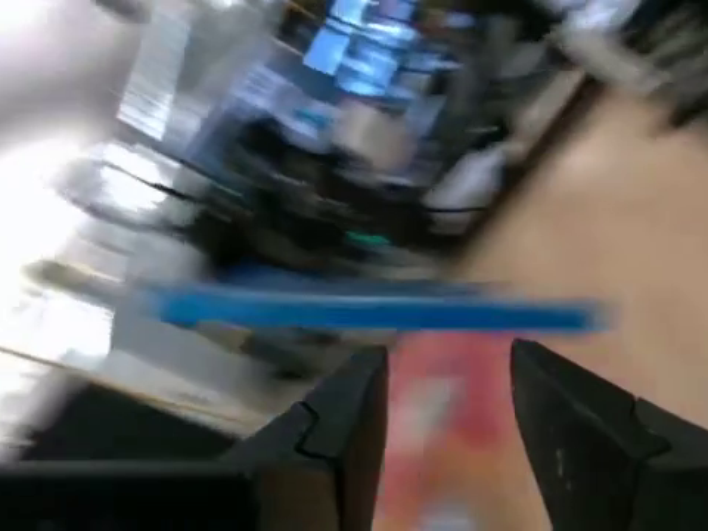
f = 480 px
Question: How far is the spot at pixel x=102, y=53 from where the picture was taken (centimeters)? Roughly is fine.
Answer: around 303 centimeters

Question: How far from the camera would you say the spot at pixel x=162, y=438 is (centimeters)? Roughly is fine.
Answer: around 200 centimeters

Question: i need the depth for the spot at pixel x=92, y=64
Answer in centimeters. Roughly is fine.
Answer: around 301 centimeters

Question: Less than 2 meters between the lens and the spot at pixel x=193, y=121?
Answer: no

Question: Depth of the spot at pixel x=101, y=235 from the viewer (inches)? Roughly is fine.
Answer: around 117 inches

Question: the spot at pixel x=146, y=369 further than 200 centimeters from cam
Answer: yes

